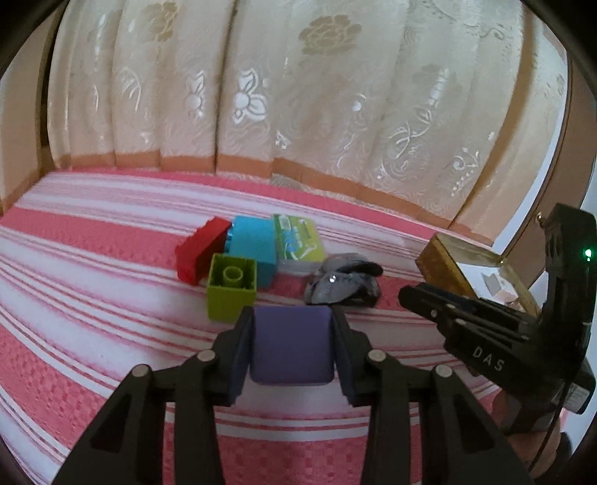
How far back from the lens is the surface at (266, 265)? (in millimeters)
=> approximately 180 mm
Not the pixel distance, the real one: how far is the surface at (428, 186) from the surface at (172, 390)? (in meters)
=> approximately 0.479 m
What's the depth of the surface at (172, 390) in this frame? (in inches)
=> approximately 2.5 in
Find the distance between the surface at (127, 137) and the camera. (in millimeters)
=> approximately 263 mm
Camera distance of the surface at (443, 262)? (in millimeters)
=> approximately 246 mm
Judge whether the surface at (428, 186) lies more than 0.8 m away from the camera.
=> no
